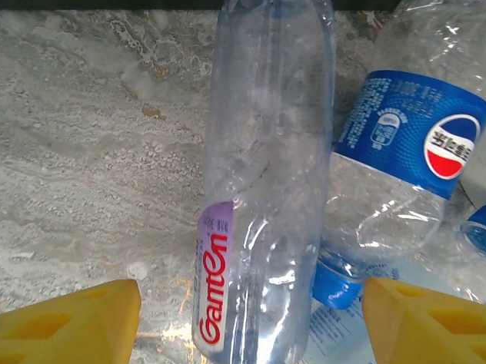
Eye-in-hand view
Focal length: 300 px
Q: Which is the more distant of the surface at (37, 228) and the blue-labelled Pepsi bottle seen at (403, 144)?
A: The surface at (37, 228)
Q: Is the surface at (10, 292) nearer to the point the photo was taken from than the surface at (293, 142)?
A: No
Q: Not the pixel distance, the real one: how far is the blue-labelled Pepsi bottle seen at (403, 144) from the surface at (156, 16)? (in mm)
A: 125 mm
